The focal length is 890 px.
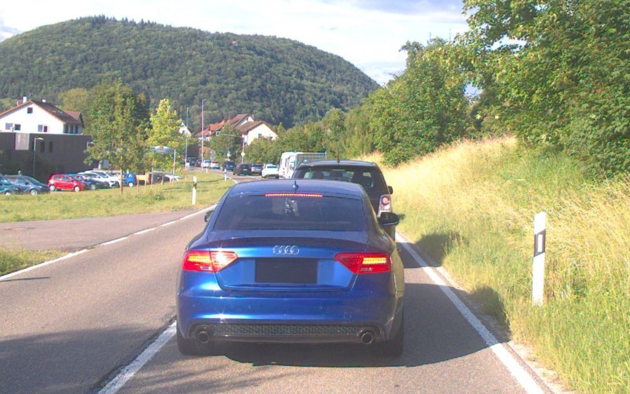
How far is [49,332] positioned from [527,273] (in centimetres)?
602

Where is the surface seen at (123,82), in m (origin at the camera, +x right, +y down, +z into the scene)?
(-12.26, -7.00, 58.03)

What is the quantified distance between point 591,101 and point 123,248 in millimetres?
9313

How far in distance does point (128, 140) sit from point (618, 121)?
4464 centimetres

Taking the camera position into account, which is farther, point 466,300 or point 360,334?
point 466,300

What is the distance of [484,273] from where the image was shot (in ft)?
37.9

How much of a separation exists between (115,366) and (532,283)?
567 centimetres

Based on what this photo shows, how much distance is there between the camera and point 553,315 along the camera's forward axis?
848 centimetres

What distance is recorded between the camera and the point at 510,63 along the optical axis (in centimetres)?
2283

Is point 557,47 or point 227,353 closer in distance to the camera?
point 227,353

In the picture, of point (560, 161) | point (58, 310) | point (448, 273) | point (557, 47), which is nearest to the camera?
point (58, 310)

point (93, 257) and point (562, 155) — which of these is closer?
point (93, 257)

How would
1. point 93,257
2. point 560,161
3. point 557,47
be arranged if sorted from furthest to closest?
1. point 560,161
2. point 557,47
3. point 93,257

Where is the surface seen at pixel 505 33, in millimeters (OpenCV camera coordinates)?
(5904, -4837, 27276)

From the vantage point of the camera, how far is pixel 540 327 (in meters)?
8.04

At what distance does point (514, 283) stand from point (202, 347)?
5119 millimetres

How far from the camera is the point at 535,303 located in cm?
916

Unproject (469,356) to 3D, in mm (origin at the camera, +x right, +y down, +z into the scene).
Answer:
(1252, 1235, 7229)

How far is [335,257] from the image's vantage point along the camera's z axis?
21.3ft

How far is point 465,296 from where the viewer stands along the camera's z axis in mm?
10715

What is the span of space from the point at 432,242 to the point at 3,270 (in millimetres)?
7868

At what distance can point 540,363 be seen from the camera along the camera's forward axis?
710cm

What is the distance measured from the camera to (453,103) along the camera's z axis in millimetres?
56651
